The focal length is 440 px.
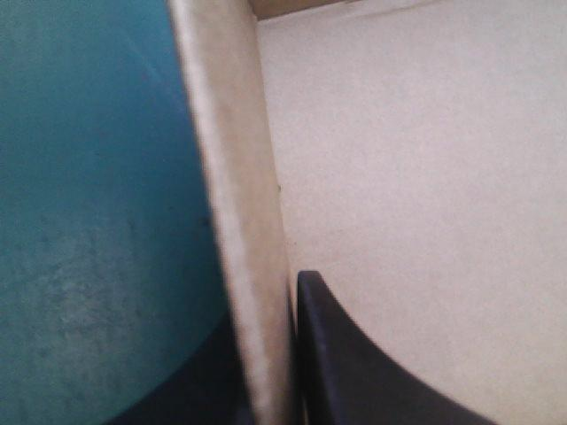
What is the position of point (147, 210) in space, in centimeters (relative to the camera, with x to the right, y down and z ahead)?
(-4.5, 0.7, 15.0)

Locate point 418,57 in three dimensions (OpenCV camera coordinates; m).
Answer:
(0.045, -0.044, 0.144)

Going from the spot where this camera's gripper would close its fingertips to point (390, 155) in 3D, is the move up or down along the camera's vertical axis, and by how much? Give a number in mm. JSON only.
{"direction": "up", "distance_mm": 43}

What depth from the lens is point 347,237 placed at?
0.149 metres

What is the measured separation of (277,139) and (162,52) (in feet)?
0.161

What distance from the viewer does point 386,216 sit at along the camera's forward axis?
148 mm

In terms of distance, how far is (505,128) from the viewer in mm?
146

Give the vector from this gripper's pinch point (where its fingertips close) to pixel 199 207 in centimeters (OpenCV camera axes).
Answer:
(-2.9, -2.6, 3.1)

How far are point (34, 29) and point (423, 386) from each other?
0.157 meters

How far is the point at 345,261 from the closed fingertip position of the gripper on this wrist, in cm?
3.7

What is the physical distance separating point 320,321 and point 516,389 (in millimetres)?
104

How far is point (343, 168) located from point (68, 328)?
0.109 metres

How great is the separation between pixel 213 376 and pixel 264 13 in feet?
0.378

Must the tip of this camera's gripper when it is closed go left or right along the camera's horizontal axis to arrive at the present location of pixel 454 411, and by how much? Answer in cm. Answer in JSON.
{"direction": "right", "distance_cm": 2.2}

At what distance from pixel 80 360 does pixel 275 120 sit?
10.8cm

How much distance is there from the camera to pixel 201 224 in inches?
5.98

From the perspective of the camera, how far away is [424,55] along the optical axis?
5.66 inches

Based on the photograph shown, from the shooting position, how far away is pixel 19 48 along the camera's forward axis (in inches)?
5.87

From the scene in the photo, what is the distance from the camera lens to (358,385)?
0.067 metres

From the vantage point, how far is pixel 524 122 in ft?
0.479

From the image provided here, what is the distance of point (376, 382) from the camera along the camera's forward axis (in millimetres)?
68

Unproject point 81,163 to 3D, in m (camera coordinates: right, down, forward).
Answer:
(-0.068, -0.009, 0.150)
